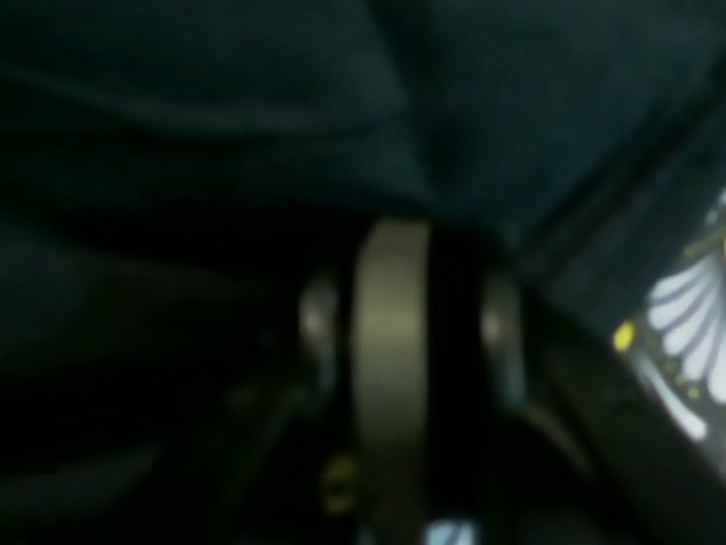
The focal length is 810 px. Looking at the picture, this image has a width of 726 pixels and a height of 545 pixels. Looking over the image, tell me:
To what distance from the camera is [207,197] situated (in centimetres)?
11.0

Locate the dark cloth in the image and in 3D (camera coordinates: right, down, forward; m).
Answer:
(9, 108), at (-0.044, -0.020, 0.109)

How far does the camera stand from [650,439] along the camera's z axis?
0.235 feet

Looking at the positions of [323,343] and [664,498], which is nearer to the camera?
[664,498]

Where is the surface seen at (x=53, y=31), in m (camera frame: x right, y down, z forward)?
(-0.038, -0.029, 0.107)

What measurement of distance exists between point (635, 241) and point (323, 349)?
2.22 inches

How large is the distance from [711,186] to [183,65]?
0.080m

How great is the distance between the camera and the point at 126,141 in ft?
0.361

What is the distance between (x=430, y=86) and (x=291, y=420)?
5.6 cm

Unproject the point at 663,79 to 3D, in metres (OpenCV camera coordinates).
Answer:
(0.046, -0.029, 0.122)

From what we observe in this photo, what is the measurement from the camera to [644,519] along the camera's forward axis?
0.063 meters

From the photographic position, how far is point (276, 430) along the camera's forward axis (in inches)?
3.11

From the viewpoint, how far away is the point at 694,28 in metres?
0.123

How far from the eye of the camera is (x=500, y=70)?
115 mm

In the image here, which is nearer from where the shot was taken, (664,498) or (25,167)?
(664,498)

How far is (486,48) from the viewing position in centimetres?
11.5

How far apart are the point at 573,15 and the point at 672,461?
0.073m
